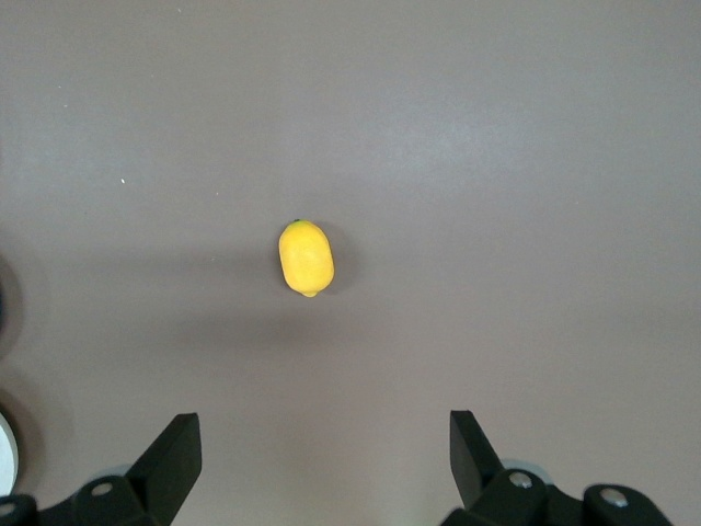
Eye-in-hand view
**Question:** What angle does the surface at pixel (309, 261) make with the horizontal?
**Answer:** 9°

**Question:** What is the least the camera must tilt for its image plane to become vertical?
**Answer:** 80°

